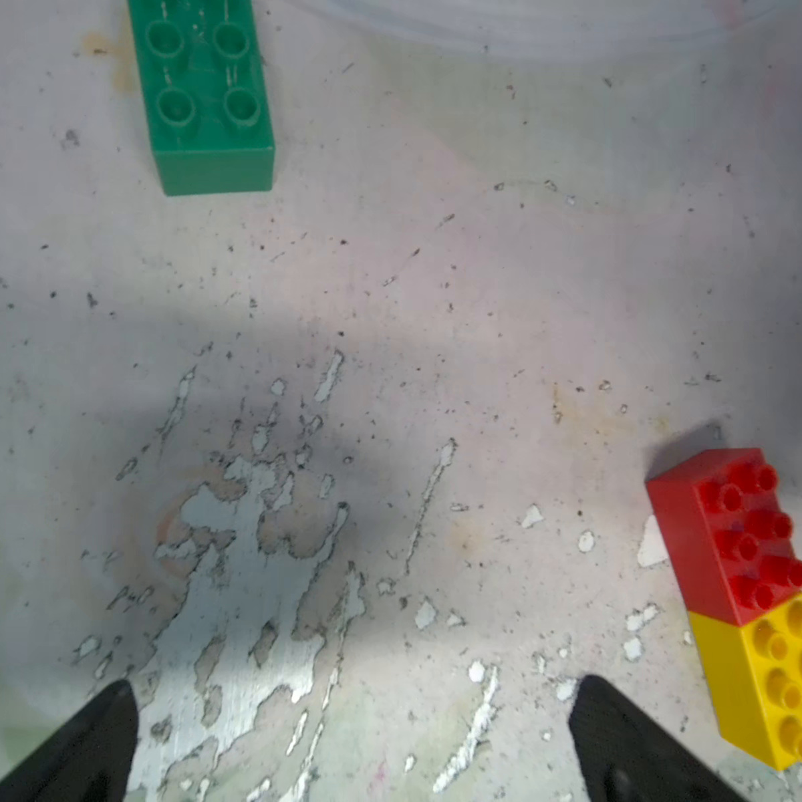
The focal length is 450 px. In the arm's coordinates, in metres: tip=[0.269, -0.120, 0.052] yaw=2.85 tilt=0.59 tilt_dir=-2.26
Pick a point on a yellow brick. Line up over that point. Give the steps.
Yellow brick: at (772, 678)
Spot straight below the gripper: (319, 616)
Offset right in the image ≈ 0.148 m
Offset up in the image ≈ -0.022 m
Image right, in the arm's axes = (cos(yaw), sin(yaw)) = (cos(2.85), sin(2.85)) = (-0.958, 0.287)
Image up, in the arm's axes = (-sin(yaw), cos(yaw)) = (-0.287, -0.958)
Move = offset right × image right + offset up × image up = 0.148 × (-0.958, 0.287) + (-0.022) × (-0.287, -0.958) = (-0.135, 0.064) m
New position = tip + move = (0.269, -0.120) + (-0.135, 0.064) = (0.134, -0.056) m
Distance to move = √((-0.135)² + 0.064²) = 0.149 m
Lined up before moving (within 0.02 m)? 0.149 ≥ 0.02, so no
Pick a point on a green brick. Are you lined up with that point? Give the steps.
Green brick: at (193, 37)
Spot straight below the gripper: (319, 616)
Offset right in the image ≈ -0.038 m
Offset up in the image ≈ 0.147 m
Image right, in the arm's axes = (cos(yaw), sin(yaw)) = (cos(2.85), sin(2.85)) = (-0.958, 0.287)
Image up, in the arm's axes = (-sin(yaw), cos(yaw)) = (-0.287, -0.958)
Move = offset right × image right + offset up × image up = -0.038 × (-0.958, 0.287) + 0.147 × (-0.287, -0.958) = (-0.006, -0.152) m
New position = tip + move = (0.269, -0.120) + (-0.006, -0.152) = (0.263, -0.272) m
Distance to move = √((-0.006)² + (-0.152)²) = 0.152 m
Lined up (within 0.02 m)? 0.152 ≥ 0.02, so no
